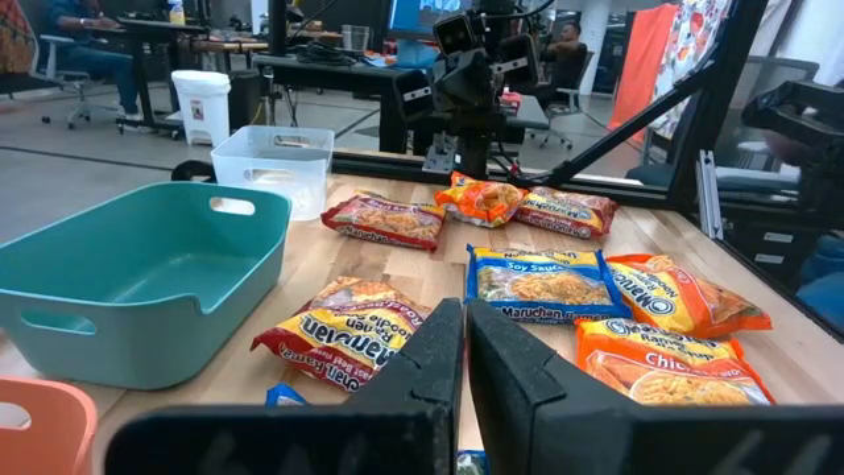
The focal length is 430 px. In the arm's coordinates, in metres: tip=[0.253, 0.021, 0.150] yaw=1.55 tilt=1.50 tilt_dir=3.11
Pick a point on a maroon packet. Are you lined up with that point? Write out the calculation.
Maroon packet: pixel (346, 329)
Spot straight below the gripper: below the image
Offset right in the image ~ -0.057 m
Offset up in the image ~ 0.162 m
Image right, in the arm's axes = (cos(yaw), sin(yaw)) = (cos(1.55), sin(1.55)) = (0.021, 1.000)
Image up, in the arm's axes = (-sin(yaw), cos(yaw)) = (-1.000, 0.021)
Move = offset right * image right + offset up * image up = -0.057 * (0.021, 1.000) + 0.162 * (-1.000, 0.021) = (-0.163, -0.054) m
New position = tip + move = (0.253, 0.021) + (-0.163, -0.054) = (0.090, -0.033) m
Distance to move = sqrt((-0.163)**2 + (-0.054)**2) = 0.172 m
Lined up (within 0.02 m)? 0.172 >= 0.02, so no
